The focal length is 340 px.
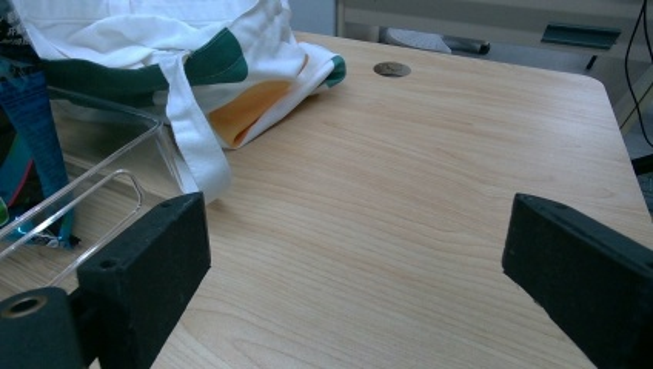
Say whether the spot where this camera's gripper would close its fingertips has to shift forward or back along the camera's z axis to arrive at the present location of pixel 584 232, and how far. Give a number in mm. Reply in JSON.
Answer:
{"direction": "back", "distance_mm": 41}

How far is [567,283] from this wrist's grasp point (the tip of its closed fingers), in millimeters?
61

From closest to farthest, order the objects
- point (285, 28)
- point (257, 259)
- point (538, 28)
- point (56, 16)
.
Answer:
point (257, 259) < point (285, 28) < point (56, 16) < point (538, 28)

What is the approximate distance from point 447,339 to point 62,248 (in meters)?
0.26

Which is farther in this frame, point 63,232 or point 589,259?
point 63,232

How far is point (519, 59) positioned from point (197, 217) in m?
2.19

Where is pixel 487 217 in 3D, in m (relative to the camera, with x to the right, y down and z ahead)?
(0.121, 0.025, 0.250)

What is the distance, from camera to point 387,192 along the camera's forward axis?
0.886ft

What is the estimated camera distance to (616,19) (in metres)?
1.09

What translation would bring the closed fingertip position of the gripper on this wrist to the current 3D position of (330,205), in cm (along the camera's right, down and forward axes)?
(-0.5, 1.0, 14.7)

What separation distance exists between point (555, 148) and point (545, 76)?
17.0cm

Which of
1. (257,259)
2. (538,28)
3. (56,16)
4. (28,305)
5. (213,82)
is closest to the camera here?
(28,305)

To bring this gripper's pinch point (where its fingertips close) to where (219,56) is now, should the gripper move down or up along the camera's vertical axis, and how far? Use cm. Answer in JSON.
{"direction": "up", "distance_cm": 10.1}

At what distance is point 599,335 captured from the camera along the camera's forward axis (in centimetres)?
6.7

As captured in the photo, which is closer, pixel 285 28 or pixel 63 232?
pixel 63 232

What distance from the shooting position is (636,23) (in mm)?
1068

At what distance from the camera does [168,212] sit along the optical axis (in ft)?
0.27

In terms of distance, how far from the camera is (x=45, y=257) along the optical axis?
0.23 meters

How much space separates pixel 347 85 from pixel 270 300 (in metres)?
0.29

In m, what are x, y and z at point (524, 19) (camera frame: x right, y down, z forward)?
(0.721, -0.600, 1.206)

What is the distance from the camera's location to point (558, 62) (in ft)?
5.91

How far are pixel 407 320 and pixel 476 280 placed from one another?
5.5 centimetres

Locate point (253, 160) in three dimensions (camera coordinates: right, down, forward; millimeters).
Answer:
(-65, -21, 301)

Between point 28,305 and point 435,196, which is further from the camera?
point 435,196

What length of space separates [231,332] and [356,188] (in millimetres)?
142

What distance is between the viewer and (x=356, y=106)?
37.1 centimetres

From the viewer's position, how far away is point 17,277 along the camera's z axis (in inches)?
8.41
